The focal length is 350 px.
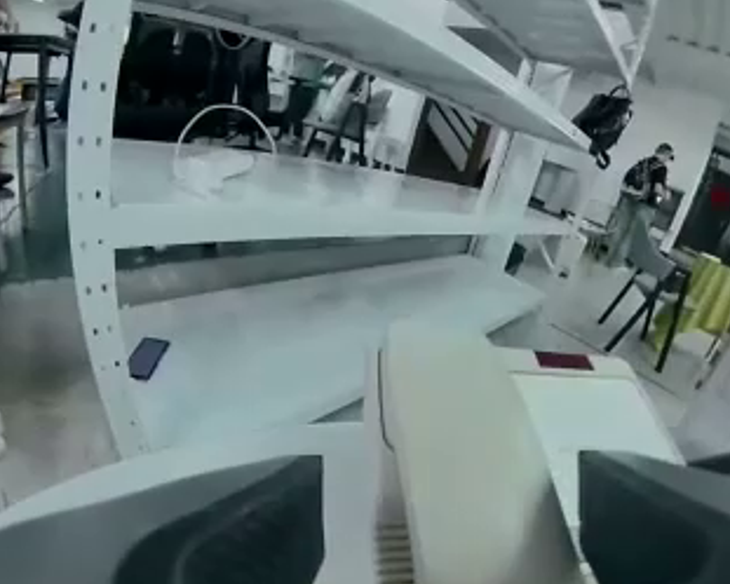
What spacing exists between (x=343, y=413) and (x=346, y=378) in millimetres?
162

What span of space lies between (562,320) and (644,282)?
0.59 metres

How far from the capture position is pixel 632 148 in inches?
151.13

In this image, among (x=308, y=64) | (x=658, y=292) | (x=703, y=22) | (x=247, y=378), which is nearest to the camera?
(x=247, y=378)

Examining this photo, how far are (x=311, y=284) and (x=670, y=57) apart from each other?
5.10 m

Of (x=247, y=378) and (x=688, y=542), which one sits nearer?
(x=688, y=542)

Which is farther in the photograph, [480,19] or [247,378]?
[480,19]

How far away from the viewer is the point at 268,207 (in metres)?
0.55

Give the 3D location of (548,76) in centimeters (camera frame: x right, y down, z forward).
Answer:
(99.4, -125.5, 162.9)

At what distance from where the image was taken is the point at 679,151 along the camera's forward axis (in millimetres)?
3417

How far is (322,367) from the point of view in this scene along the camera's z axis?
3.218ft

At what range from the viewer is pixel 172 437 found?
68.9cm

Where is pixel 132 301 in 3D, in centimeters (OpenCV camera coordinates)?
(-70.9, 3.2, 103.4)

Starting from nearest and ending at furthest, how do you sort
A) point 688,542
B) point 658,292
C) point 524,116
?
point 688,542 → point 524,116 → point 658,292

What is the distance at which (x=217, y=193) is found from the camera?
53.4cm

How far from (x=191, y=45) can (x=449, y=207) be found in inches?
49.61

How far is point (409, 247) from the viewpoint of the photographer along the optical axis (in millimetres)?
1806

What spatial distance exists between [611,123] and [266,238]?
1621 millimetres

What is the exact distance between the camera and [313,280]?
1.42m

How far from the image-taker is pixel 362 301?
53.50 inches

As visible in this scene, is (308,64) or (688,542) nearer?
(688,542)

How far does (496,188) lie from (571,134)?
90.4 cm

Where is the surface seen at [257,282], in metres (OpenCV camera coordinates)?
(-0.394, -0.033, 1.308)
